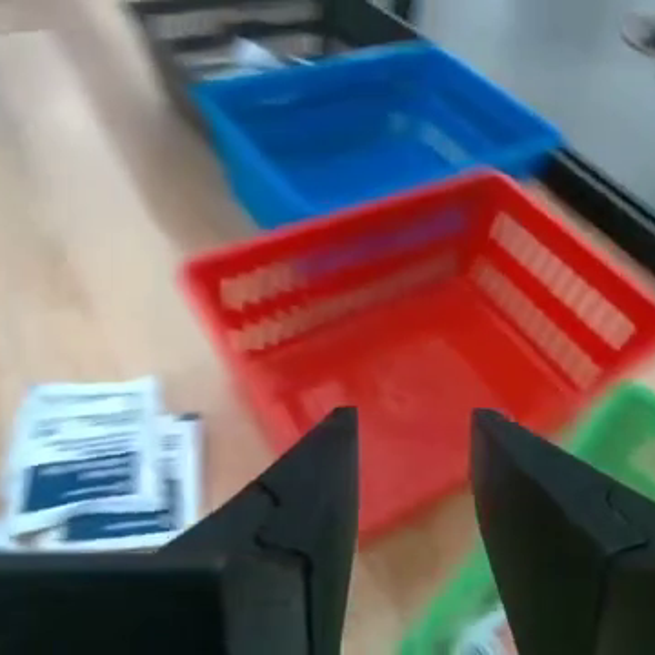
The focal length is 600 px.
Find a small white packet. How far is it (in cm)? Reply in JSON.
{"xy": [86, 446], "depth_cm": 21.3}
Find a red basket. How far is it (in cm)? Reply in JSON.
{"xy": [428, 306], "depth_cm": 28.1}
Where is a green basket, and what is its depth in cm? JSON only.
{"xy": [639, 439], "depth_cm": 19.5}
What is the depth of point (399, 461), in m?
0.228
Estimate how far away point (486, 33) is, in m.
2.767
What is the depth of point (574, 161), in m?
0.353
